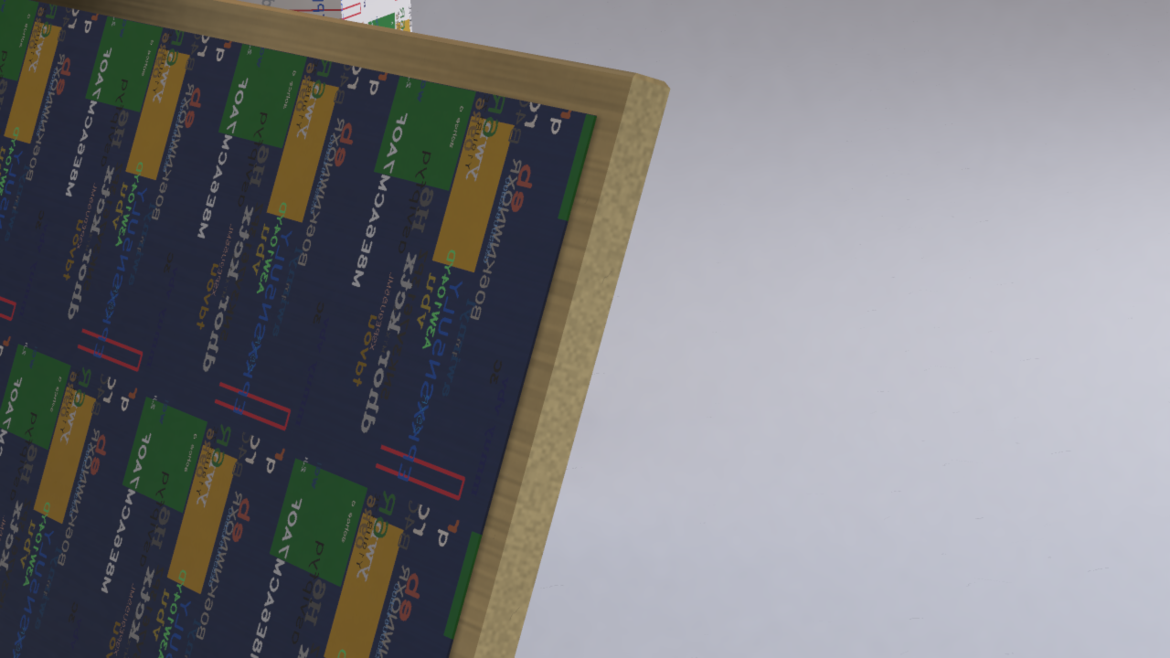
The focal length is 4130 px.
Prompt: What distance is pixel 1096,447 from the camera at in cm?
Response: The picture puts pixel 1096,447 at a depth of 135.2 centimeters.

Prompt: What distance separates pixel 158,100 from the camera in cm?
Response: Pixel 158,100 lies at roughly 91.2 centimeters from the camera.

Prompt: What's the camera's distance to pixel 527,193 in cm?
Response: The distance between the lens and pixel 527,193 is 75.7 centimeters.

